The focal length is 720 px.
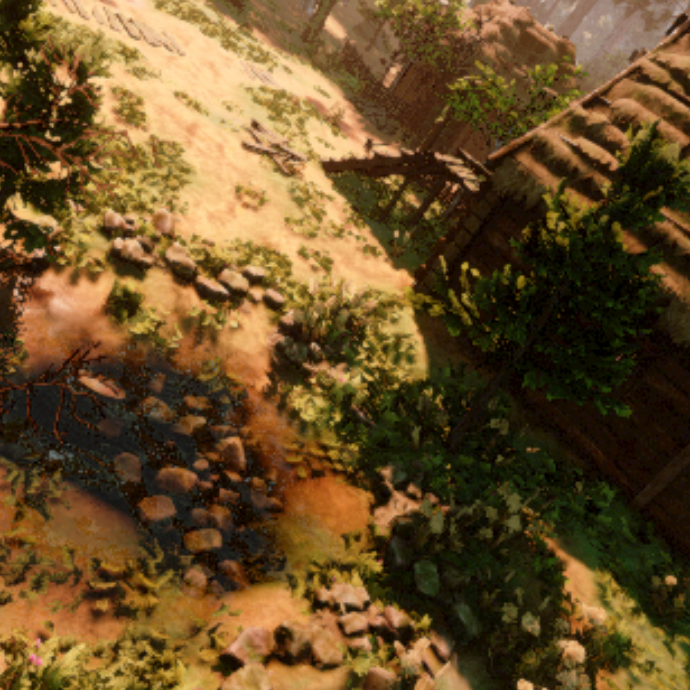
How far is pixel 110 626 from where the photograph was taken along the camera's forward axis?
26.1 feet

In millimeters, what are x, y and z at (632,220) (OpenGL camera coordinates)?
(4121, 1814, -9925)

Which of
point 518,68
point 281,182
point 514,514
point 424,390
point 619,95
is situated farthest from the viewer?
point 518,68

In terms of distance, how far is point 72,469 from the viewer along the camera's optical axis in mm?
9533

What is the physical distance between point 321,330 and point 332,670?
5.92m

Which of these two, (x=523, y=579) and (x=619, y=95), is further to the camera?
(x=619, y=95)

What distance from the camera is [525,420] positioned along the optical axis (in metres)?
14.1

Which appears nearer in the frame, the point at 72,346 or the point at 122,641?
the point at 122,641

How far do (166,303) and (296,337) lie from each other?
7.92 ft

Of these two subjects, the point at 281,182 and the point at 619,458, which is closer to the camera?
the point at 619,458

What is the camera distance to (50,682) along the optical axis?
21.9 ft

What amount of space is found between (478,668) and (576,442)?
5.30 meters

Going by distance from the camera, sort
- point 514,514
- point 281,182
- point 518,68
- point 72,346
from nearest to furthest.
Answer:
1. point 72,346
2. point 514,514
3. point 281,182
4. point 518,68

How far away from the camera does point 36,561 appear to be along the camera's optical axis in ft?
26.8

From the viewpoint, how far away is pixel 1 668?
6755 millimetres

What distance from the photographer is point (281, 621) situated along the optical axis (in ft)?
28.5

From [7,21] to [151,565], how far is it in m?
7.34

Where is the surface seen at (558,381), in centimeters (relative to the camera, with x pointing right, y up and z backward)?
(338, -51, -1128)

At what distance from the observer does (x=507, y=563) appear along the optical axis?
37.7ft

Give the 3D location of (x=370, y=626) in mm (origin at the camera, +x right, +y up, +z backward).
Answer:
(338, -3298, -9104)

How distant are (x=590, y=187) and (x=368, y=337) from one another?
16.7ft

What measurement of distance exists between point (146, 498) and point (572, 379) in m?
6.48

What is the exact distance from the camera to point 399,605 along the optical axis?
33.0 feet
